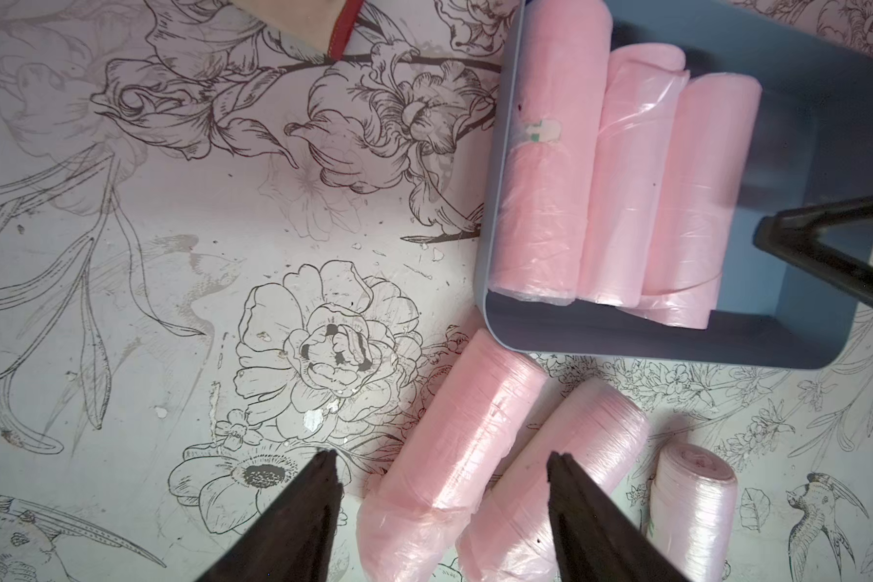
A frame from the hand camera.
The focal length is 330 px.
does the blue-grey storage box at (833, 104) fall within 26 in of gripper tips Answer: yes
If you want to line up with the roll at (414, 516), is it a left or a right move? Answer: left
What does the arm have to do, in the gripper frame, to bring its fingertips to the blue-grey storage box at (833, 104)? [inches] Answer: 10.8 in to the right, then 3.6 in up, then 7.8 in forward
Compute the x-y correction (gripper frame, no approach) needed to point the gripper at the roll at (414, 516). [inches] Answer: 0.7 in to the left, then 3.4 in down
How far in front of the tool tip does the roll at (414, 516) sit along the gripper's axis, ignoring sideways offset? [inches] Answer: 1.5 in
